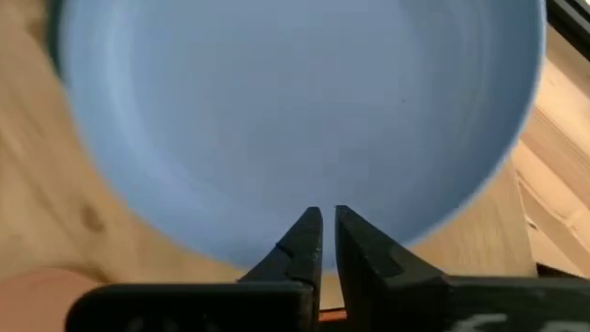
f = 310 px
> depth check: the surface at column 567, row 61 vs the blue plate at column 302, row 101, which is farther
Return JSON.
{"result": "surface at column 567, row 61"}
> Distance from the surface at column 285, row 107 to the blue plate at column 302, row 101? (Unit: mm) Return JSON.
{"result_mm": 10}
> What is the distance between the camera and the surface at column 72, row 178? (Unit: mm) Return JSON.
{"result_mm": 322}
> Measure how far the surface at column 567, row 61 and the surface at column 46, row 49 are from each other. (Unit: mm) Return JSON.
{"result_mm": 539}
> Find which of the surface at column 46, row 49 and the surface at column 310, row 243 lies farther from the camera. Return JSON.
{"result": "surface at column 46, row 49"}
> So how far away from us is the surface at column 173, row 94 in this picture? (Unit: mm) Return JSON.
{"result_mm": 171}
